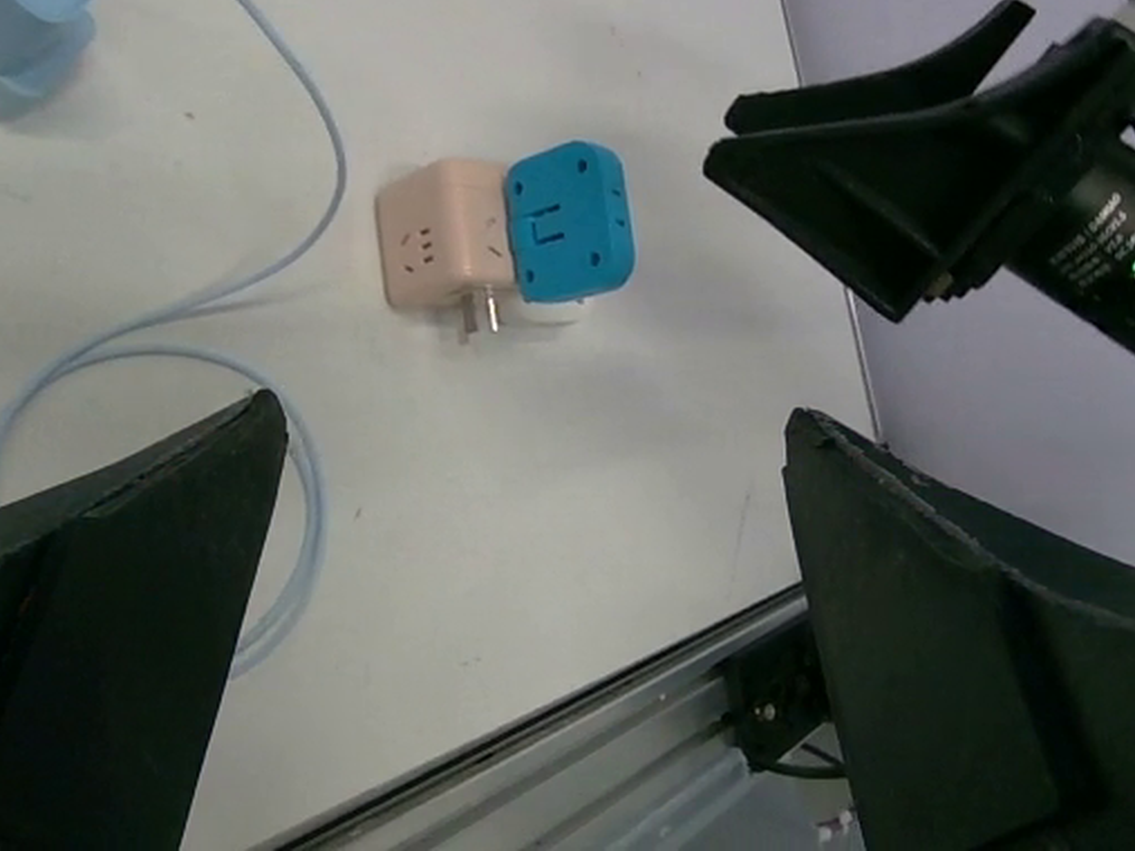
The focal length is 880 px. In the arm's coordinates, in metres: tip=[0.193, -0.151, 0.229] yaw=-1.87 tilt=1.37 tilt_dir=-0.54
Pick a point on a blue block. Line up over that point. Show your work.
Blue block: at (567, 207)
Where the gripper would land: (49, 530)
Gap right in the picture ≈ 0.141 m
Gap up in the picture ≈ 0.143 m
Picture right, in the arm's axes = (cos(yaw), sin(yaw)) = (cos(-1.87), sin(-1.87)) = (-0.295, -0.956)
Picture up, in the arm's axes = (-sin(yaw), cos(yaw)) = (0.956, -0.295)
Move = gap right × picture right + gap up × picture up = 0.141 × (-0.295, -0.956) + 0.143 × (0.956, -0.295) = (0.095, -0.177) m
Goal = tip + move = (0.193, -0.151) + (0.095, -0.177) = (0.288, -0.328) m
Length of the move = √(0.095² + (-0.177)²) = 0.201 m
Lined up before the move (within 0.02 m)? 0.201 ≥ 0.02, so no
